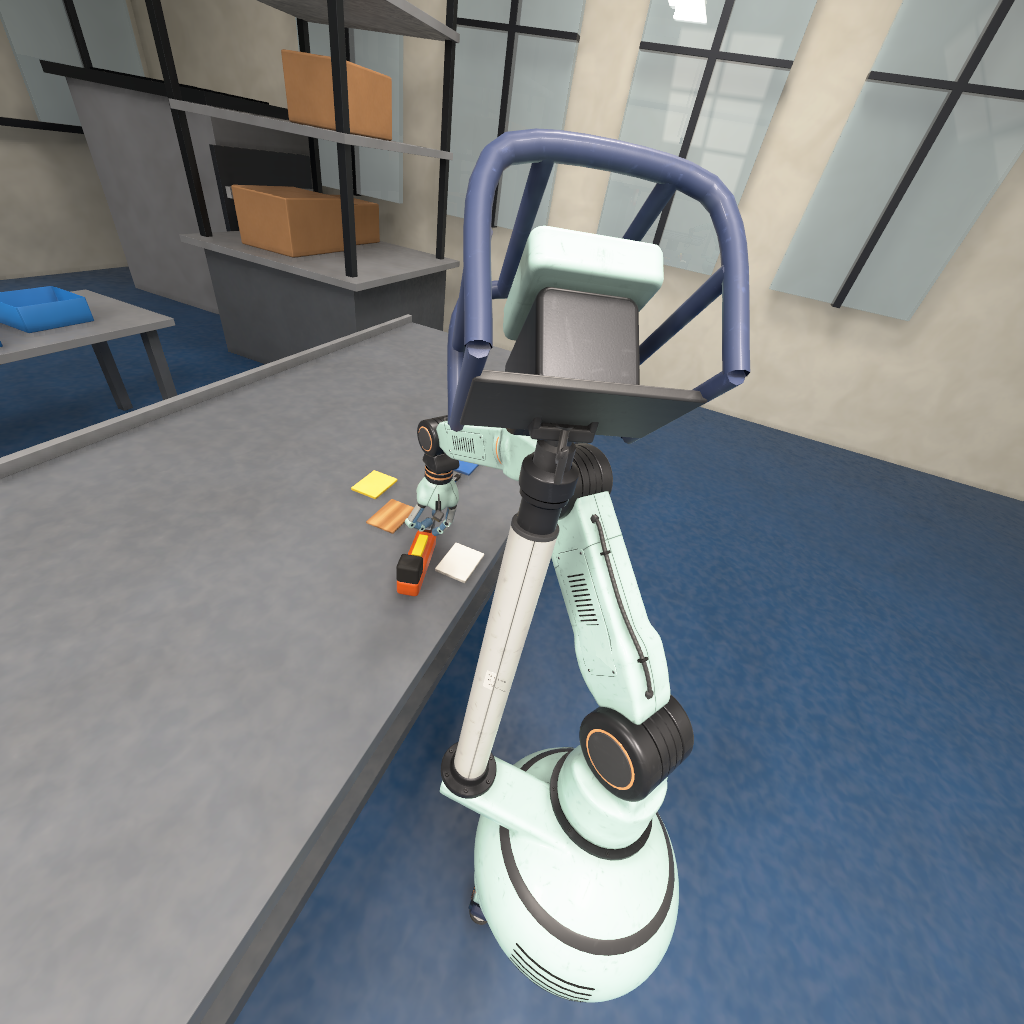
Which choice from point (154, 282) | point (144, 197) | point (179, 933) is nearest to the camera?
point (179, 933)

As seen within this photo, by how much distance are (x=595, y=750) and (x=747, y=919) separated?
1.382 m

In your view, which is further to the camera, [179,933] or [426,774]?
[426,774]

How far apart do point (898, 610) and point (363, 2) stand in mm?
4951

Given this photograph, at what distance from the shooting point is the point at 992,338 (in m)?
3.630

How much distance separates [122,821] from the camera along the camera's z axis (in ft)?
2.237

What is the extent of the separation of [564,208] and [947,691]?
15.072 feet

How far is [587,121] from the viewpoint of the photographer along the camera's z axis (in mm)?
3845

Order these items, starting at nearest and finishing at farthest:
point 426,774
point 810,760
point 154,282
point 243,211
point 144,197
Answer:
point 426,774 < point 810,760 < point 243,211 < point 144,197 < point 154,282

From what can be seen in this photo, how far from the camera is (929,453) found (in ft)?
13.811

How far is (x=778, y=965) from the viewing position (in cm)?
132.6

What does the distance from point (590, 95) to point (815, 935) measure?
5.359 m

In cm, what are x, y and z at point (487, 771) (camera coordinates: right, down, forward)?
(-3.9, 41.4, 71.4)

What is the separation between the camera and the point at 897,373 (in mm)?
3979

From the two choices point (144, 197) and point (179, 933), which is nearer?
point (179, 933)

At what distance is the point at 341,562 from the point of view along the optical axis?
1153 mm

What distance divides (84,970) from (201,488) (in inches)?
40.78

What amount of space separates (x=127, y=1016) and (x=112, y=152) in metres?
6.212

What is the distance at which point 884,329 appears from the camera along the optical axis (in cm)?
385.1

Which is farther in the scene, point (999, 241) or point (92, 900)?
point (999, 241)

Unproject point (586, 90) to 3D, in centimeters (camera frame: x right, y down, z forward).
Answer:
(62.2, -352.1, 374.1)

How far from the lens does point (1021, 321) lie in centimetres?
351.7

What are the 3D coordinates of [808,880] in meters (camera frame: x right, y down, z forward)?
(0.998, 1.241, 1.508)
